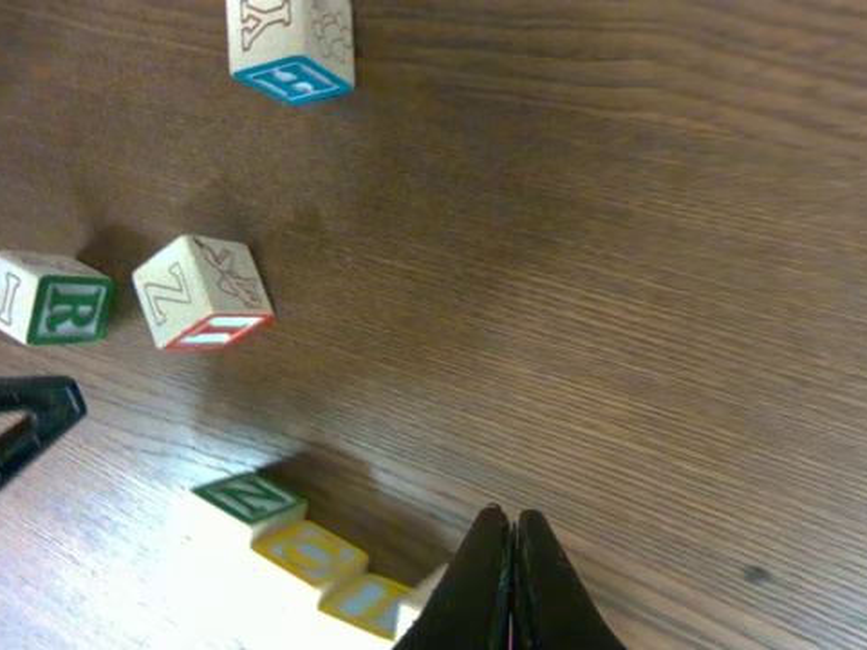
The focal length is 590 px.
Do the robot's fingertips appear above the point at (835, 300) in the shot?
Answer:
no
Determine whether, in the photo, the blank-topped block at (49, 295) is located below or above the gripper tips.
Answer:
above
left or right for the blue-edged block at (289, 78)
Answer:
left
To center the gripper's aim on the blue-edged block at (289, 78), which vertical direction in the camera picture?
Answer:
up
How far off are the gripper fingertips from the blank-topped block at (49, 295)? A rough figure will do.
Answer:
~0.23 m
